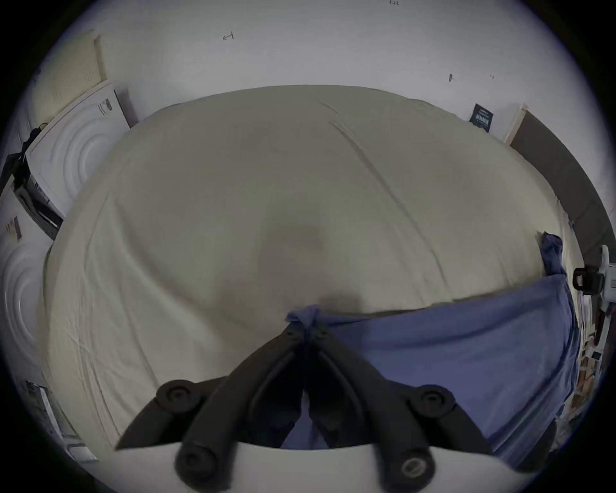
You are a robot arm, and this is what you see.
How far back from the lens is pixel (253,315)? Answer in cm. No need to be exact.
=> 11 centimetres
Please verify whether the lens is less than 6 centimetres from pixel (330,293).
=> no
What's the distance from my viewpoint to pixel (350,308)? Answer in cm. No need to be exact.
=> 12 centimetres
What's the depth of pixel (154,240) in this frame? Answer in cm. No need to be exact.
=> 14 centimetres
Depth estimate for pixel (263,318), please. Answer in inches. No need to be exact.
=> 4 inches
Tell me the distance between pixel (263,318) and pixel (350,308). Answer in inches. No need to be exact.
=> 2 inches
